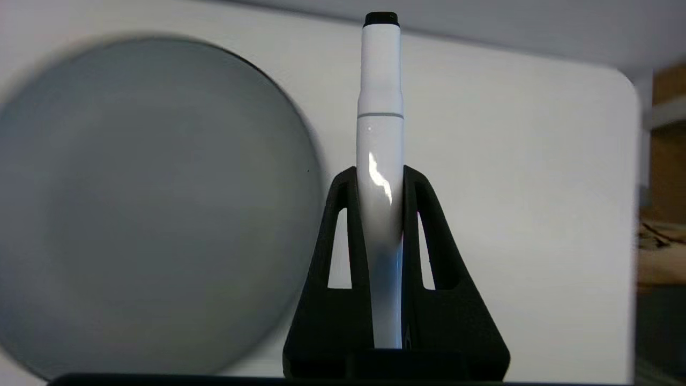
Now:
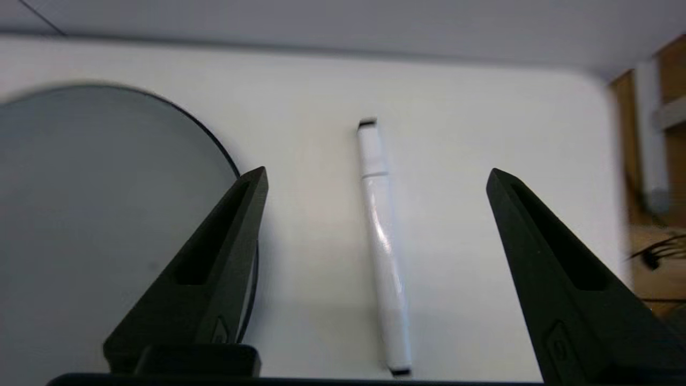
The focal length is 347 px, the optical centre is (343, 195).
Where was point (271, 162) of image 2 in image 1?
[323, 125]
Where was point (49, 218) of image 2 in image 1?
[115, 157]
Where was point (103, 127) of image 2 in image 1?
[168, 75]
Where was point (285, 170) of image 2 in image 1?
[335, 133]
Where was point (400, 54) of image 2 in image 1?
[449, 34]
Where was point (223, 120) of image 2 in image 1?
[279, 80]
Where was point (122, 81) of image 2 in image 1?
[183, 31]
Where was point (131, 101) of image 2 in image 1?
[197, 53]
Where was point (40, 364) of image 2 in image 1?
[112, 287]
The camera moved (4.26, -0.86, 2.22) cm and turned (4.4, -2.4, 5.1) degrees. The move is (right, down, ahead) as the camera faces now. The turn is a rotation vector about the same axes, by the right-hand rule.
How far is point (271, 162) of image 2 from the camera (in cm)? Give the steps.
In image 1: (323, 125)
Lens distortion: small
Without the rotation = (323, 125) rotated by (-4.4, 2.4, -5.1) degrees = (333, 154)
Disparity in x = 333 − 271 = 62 px
Pixels from centre = 333 − 343 = -10 px
Depth = (focal length × move right − pixels from centre × move ahead) ÷ disparity = (347 × 4.26 − (-10) × 2.22) ÷ 62 = (1478.22 − (-22.2)) ÷ 62 = 1500.42 ÷ 62 = 24.2 cm
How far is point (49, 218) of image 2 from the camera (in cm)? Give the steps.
In image 1: (115, 157)
Lens distortion: small
Without the rotation = (115, 157) rotated by (-4.4, 2.4, -5.1) degrees = (135, 204)
Disparity in x = 135 − 49 = 86 px
Pixels from centre = 135 − 343 = -208 px
Depth = (focal length × move right − pixels from centre × move ahead) ÷ disparity = (347 × 4.26 − (-208) × 2.22) ÷ 86 = (1478.22 − (-461.76)) ÷ 86 = 1939.98 ÷ 86 = 22.6 cm
